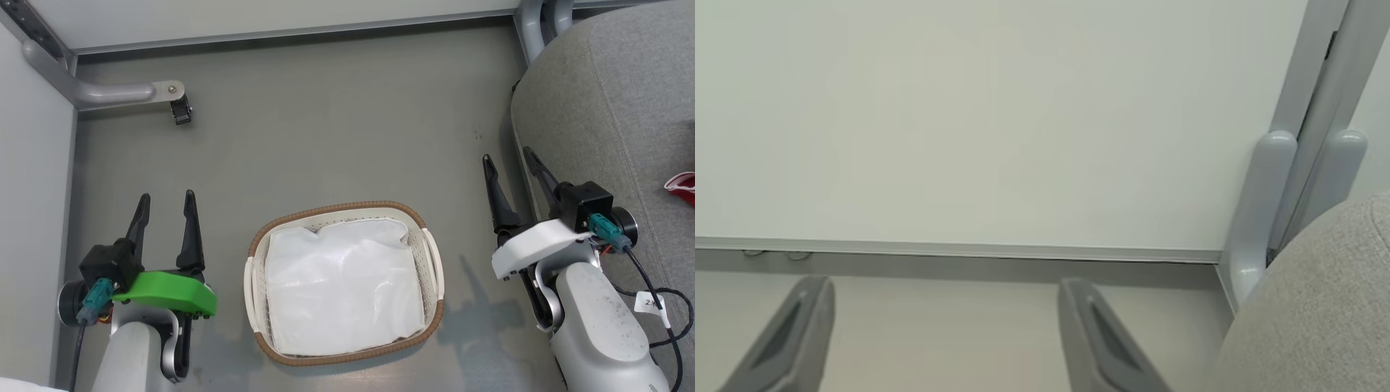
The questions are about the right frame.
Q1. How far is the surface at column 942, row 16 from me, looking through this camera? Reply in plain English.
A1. The surface at column 942, row 16 has a depth from the camera of 55.4 centimetres.

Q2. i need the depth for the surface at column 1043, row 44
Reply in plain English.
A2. The distance between the lens and the surface at column 1043, row 44 is 57.6 centimetres.

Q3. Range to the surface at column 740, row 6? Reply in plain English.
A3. The surface at column 740, row 6 lies at roughly 53.5 centimetres from the camera.

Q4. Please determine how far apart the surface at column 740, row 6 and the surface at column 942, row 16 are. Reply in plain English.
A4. From the surface at column 740, row 6 to the surface at column 942, row 16 it is 20.7 centimetres.

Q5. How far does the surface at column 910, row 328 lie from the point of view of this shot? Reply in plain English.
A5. The surface at column 910, row 328 has a depth from the camera of 68.2 centimetres.

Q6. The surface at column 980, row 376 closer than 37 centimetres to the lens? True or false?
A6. false

